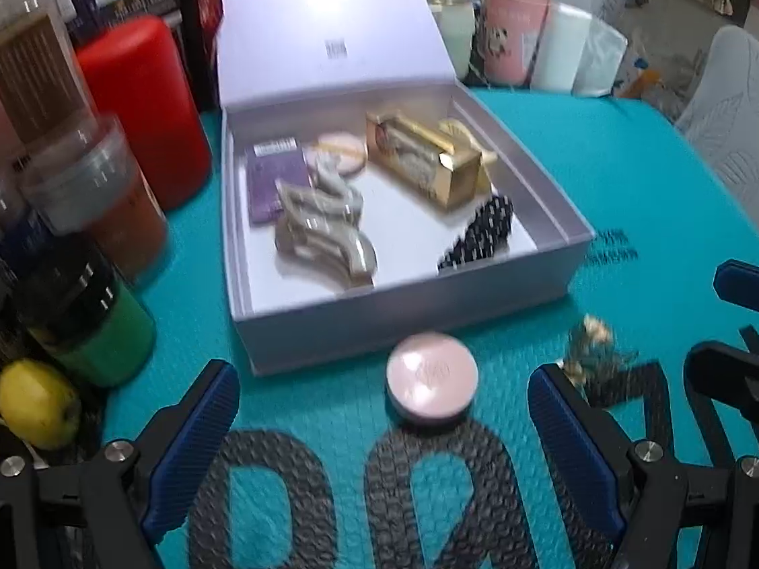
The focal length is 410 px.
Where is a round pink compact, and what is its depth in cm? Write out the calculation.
Pixel: (432, 379)
Opposite edges: (385, 380), (478, 380)
Size in pixels = 478 - 385 = 93 px
Real size ~ 5.0 cm
Distance = focal length * real size / size in pixels = 410 * 5.0 / 93 = 22.0 cm
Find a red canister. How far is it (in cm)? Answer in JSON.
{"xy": [147, 106], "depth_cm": 25.7}
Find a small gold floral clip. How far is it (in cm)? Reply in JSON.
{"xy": [591, 346], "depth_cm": 21.6}
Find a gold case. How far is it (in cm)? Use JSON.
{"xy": [426, 160], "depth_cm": 31.7}
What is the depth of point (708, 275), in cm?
29.0
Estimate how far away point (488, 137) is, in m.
0.343
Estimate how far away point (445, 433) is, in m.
0.211
